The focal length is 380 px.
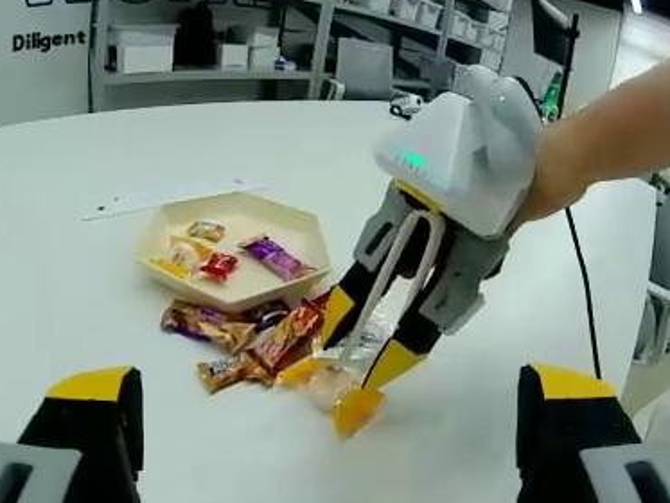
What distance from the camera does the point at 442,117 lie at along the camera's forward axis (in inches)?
6.64

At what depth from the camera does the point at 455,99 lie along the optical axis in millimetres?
167

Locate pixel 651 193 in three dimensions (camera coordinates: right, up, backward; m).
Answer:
(1.352, 0.195, -1.187)

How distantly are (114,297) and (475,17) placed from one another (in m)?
5.017

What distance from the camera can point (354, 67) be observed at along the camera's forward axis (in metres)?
2.637

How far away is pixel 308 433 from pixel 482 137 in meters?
0.225

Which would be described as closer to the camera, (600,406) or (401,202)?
(600,406)

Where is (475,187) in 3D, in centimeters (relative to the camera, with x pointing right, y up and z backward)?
(6.6, 2.9, -16.7)

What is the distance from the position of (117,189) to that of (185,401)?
39.5 cm

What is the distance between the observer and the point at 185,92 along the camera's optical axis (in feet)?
7.996

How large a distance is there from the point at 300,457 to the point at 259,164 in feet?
1.811

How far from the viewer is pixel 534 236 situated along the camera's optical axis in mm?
607

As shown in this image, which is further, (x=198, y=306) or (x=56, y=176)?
(x=56, y=176)

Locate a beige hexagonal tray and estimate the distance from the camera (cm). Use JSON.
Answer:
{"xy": [282, 216], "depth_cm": 47.9}

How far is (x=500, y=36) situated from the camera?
12.748 ft

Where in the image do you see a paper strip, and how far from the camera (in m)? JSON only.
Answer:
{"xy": [148, 200], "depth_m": 0.497}

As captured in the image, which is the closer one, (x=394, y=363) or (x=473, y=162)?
(x=473, y=162)

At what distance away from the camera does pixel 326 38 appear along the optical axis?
238.7cm

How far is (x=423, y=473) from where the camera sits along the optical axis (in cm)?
23.6
